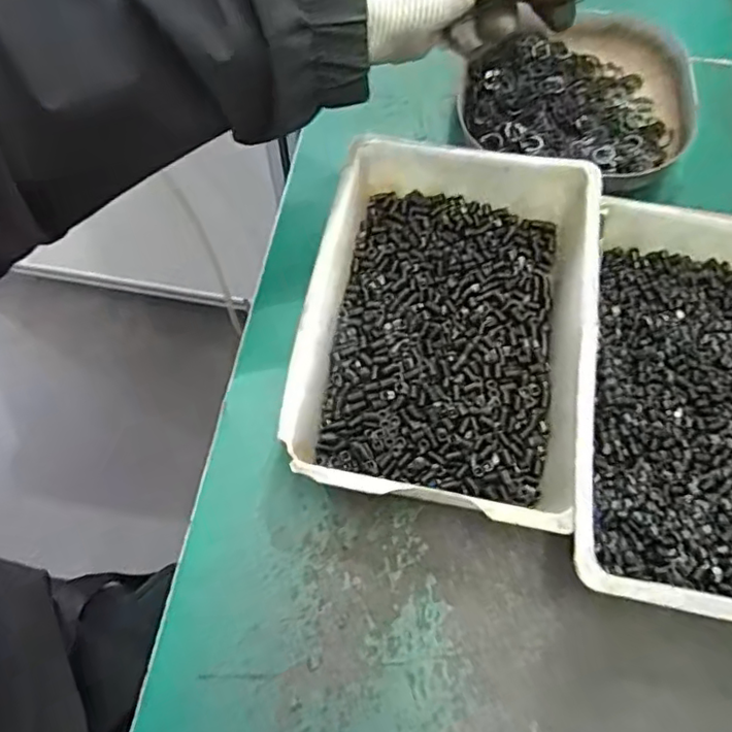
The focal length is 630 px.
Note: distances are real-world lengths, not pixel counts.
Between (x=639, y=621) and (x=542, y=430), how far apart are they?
10.0 centimetres

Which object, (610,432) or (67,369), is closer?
(610,432)

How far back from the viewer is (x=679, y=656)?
0.294 metres

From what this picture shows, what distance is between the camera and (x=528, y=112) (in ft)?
1.375

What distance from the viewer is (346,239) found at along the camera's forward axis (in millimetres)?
351

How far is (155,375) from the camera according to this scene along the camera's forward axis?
115.3 centimetres

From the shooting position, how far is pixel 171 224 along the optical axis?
3.340 ft

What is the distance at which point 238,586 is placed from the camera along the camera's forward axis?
1.020ft

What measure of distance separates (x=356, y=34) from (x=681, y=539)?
0.910 feet

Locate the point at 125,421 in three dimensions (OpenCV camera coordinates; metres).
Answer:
(-0.431, 0.099, 1.132)

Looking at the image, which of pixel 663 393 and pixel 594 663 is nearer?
pixel 594 663

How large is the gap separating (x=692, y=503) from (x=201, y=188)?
2.814 feet

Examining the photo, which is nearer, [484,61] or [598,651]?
[598,651]

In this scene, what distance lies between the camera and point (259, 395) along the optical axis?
35.2 centimetres

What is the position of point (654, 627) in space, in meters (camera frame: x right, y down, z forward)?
(0.137, 0.125, 0.301)

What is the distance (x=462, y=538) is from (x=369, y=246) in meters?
0.167

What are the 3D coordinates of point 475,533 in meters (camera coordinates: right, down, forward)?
(0.056, 0.085, 0.320)

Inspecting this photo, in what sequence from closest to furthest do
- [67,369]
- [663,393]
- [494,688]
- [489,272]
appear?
[494,688], [663,393], [489,272], [67,369]

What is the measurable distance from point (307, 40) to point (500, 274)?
16.5cm

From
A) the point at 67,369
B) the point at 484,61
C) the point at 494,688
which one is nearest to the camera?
the point at 494,688

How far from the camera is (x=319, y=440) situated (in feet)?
1.059

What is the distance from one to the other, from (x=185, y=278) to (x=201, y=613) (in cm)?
84.7

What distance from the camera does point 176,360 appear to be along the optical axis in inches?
45.55
